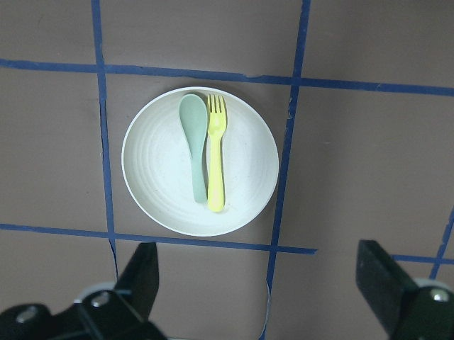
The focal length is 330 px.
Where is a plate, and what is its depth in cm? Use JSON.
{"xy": [154, 151], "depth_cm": 44.4}
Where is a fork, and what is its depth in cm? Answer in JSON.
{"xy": [216, 104], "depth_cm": 40.2}
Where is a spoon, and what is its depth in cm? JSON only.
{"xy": [193, 109], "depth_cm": 40.2}
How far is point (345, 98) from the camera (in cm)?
40.7
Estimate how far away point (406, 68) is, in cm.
39.2
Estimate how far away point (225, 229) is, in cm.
45.7
